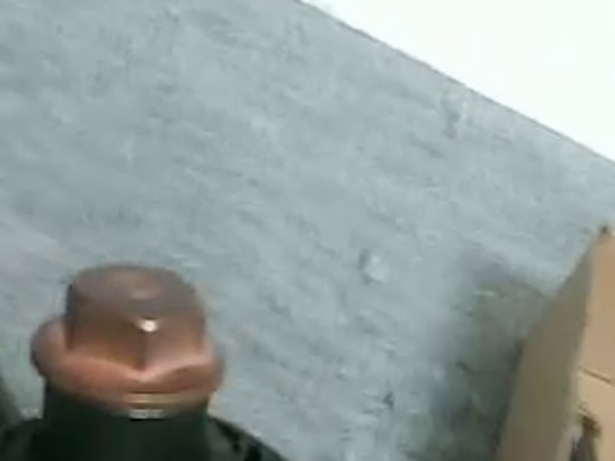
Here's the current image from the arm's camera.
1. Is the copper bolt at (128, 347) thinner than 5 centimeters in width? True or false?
true
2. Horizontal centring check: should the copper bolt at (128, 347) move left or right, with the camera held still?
right
